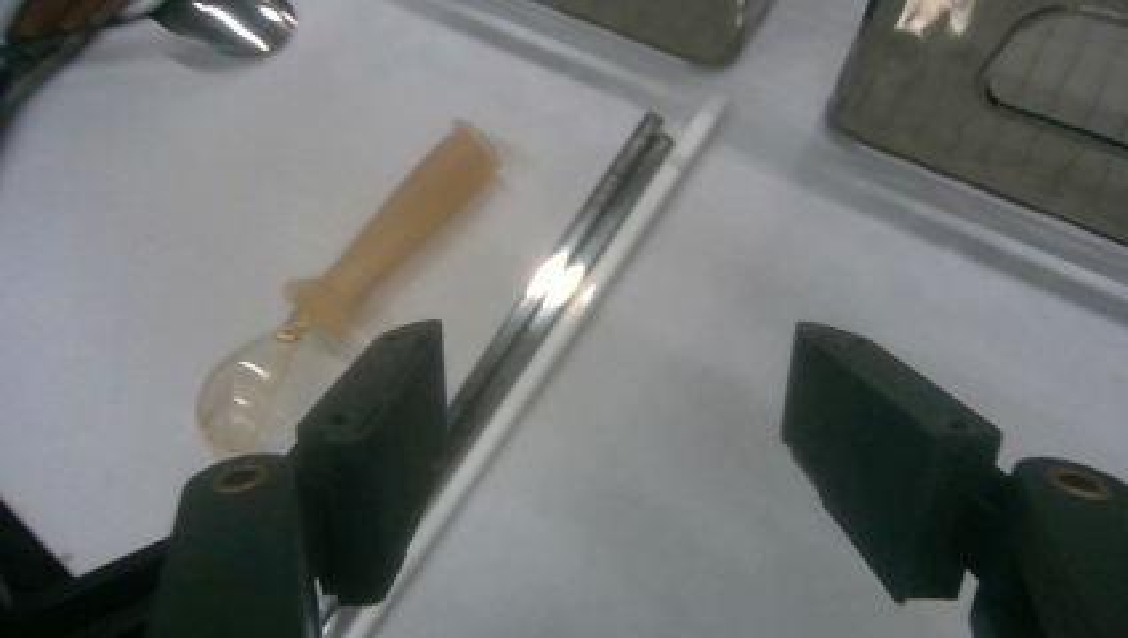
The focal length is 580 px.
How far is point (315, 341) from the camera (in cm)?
18.4
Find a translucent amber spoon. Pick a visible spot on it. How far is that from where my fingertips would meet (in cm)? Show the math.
Where the fingertips would meet: at (609, 353), depth ≈ 11.2 cm
Translucent amber spoon: at (453, 174), depth ≈ 18.5 cm
Ahead = object depth - fingertip depth = 18.5 - 11.2 = 7.3 cm
Right of the fingertips ≈ -4.4 cm
Down from the fingertips ≈ -5.3 cm
Straight-line distance = sqrt(ahead^2 + right^2 + down^2) = sqrt(7.3^2 + (-4.4)^2 + (-5.3)^2) = 10.0 cm
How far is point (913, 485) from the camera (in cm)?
7.0
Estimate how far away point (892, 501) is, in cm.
7.4
